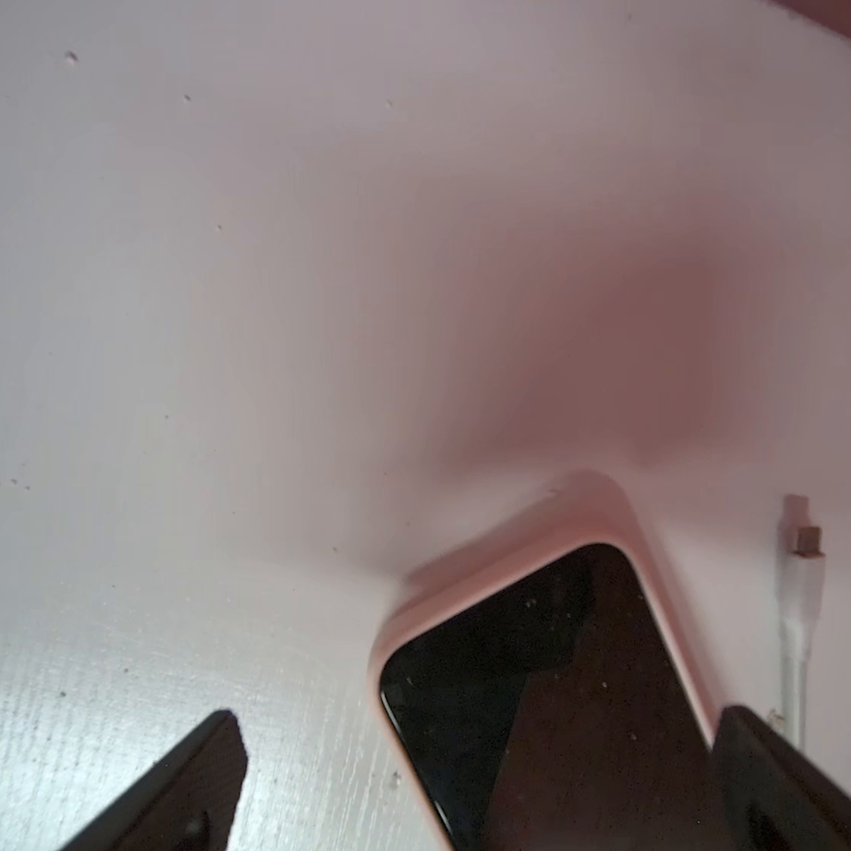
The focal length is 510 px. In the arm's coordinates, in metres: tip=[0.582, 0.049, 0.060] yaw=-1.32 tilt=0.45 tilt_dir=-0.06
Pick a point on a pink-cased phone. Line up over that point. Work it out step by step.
Pink-cased phone: pixel (549, 697)
Going straight down, the gripper lands at: (454, 656)
Offset right in the image ≈ 0.026 m
Offset up in the image ≈ -0.013 m
Image right, in the arm's axes = (cos(yaw), sin(yaw)) = (cos(-1.32), sin(-1.32)) = (0.248, -0.969)
Image up, in the arm's axes = (-sin(yaw), cos(yaw)) = (0.969, 0.248)
Move = offset right × image right + offset up × image up = 0.026 × (0.248, -0.969) + (-0.013) × (0.969, 0.248) = (-0.006, -0.028) m
Goal = tip + move = (0.582, 0.049) + (-0.006, -0.028) = (0.576, 0.021) m
Length of the move = √((-0.006)² + (-0.028)²) = 0.029 m
Lined up before the move (within 0.02 m)? 0.029 ≥ 0.02, so no
